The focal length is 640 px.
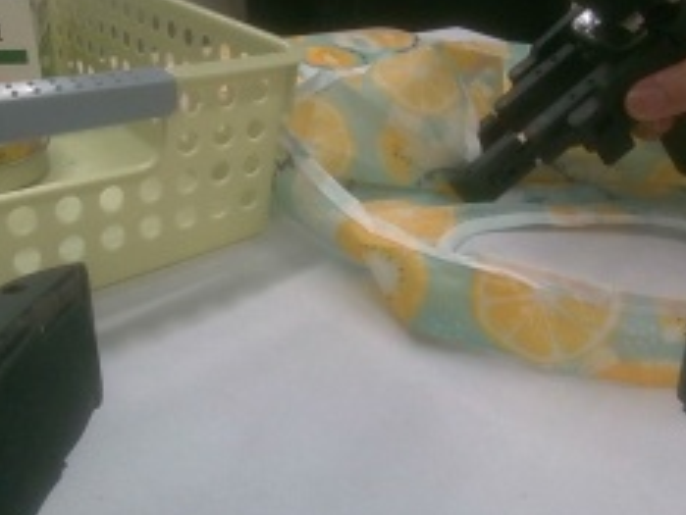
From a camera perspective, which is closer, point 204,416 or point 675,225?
point 204,416

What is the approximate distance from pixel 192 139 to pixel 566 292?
0.143 meters

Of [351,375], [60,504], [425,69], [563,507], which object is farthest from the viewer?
[425,69]

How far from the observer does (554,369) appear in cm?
23.4

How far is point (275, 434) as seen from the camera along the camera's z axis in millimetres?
192

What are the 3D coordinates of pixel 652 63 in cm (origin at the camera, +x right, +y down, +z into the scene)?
(13.6, -8.5, 28.1)

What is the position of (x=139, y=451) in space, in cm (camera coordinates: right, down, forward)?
(-5.8, 5.5, 18.0)

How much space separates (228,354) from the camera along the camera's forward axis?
0.219m

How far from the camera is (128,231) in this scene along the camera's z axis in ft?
0.759

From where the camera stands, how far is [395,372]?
222 mm

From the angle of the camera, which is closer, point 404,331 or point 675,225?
point 404,331

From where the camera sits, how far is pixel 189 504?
0.552 ft

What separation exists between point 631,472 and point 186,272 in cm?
17.2

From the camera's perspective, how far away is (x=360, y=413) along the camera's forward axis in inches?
8.05

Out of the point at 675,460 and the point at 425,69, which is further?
the point at 425,69

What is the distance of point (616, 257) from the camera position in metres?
0.309

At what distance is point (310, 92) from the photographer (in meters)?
0.308

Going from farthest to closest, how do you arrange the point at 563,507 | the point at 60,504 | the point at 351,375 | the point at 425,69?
the point at 425,69, the point at 351,375, the point at 563,507, the point at 60,504

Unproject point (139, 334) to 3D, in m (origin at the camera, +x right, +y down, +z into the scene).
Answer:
(-0.071, 0.027, 0.221)

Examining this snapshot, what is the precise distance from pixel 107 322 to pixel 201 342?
0.035 meters

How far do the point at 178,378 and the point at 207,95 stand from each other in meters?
0.096

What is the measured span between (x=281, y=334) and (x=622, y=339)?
0.121 meters

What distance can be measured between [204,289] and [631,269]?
0.196m
